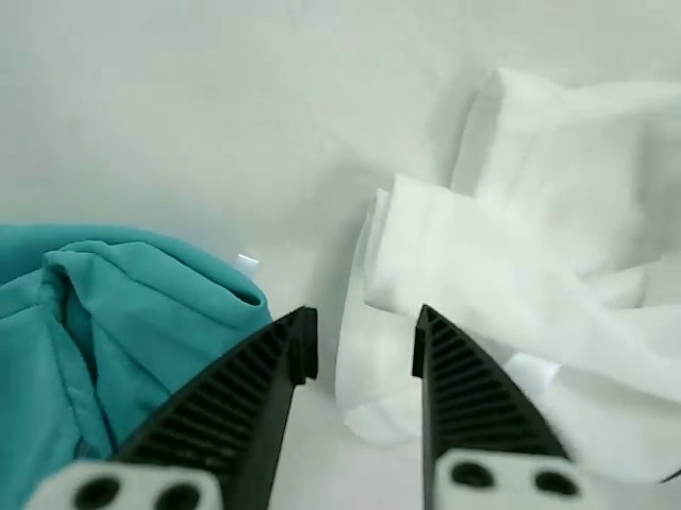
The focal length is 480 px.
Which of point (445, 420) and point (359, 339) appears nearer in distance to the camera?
point (445, 420)

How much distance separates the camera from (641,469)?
192 mm

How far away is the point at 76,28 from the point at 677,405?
10.37 inches

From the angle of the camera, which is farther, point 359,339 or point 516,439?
point 359,339

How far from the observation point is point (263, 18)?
165mm

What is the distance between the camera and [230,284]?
0.156 m

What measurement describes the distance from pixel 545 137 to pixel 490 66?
31 millimetres

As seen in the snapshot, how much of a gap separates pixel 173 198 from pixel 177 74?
0.144ft

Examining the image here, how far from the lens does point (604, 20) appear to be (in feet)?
0.516

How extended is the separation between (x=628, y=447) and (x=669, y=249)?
8.1 centimetres

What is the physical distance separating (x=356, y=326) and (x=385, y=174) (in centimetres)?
6.0

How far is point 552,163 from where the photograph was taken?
16.8cm

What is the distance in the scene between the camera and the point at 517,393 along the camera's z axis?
92mm

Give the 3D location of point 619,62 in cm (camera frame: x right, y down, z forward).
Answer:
(9.3, -6.4, 16.0)

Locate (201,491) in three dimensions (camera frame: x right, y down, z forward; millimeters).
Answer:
(-20, 34, 70)

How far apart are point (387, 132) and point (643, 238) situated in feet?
0.322

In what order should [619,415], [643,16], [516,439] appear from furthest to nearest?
[619,415] > [643,16] > [516,439]

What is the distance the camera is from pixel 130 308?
152mm

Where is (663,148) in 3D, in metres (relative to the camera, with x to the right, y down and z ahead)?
(0.111, -0.036, 0.165)

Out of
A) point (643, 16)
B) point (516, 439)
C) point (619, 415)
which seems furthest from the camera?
point (619, 415)

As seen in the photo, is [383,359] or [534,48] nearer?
[534,48]

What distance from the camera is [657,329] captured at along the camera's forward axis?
170 millimetres

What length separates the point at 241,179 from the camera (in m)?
0.178
